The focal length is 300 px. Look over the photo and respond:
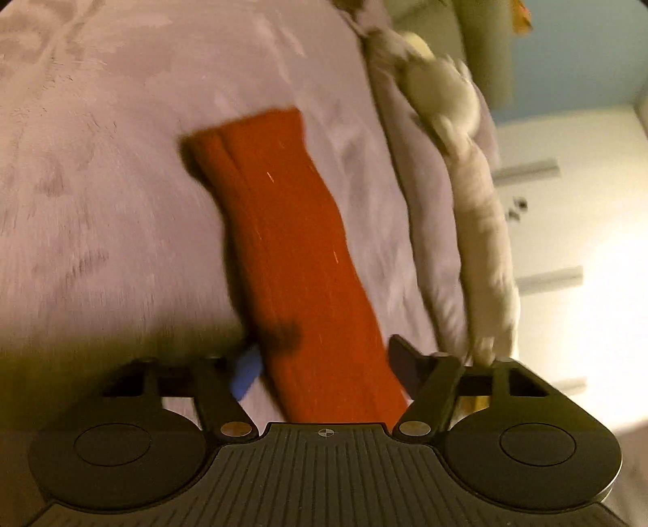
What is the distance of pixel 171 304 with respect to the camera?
0.376 feet

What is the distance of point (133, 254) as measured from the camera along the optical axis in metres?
0.101

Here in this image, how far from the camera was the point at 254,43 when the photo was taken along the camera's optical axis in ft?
0.605

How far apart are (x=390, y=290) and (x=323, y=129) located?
0.677 ft

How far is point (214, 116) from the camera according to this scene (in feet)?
0.483

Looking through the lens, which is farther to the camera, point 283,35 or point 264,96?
point 283,35

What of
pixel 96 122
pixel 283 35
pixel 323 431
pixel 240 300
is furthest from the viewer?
pixel 283 35

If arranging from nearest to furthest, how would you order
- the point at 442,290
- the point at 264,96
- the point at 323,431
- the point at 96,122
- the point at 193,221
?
the point at 323,431 < the point at 96,122 < the point at 193,221 < the point at 264,96 < the point at 442,290

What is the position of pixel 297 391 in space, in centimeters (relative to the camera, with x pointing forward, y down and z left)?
(15.6, 6.7, 1.5)

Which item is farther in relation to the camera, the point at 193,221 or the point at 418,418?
the point at 193,221

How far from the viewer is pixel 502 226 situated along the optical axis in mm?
539

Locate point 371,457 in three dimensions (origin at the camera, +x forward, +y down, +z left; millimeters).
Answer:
(53, 39, -10)

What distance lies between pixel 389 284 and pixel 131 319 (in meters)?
0.308

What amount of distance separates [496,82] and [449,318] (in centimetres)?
129.2

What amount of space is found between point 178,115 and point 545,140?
8.234ft

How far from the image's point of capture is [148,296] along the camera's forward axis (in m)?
0.105

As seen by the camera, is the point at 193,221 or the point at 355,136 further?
the point at 355,136

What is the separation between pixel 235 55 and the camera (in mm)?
165

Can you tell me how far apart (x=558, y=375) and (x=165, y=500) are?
7.926ft

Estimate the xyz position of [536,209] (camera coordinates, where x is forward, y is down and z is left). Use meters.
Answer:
(1.751, -0.418, -1.512)

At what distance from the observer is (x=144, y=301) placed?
0.338ft

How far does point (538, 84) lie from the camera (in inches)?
52.08

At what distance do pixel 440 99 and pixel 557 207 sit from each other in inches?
75.06
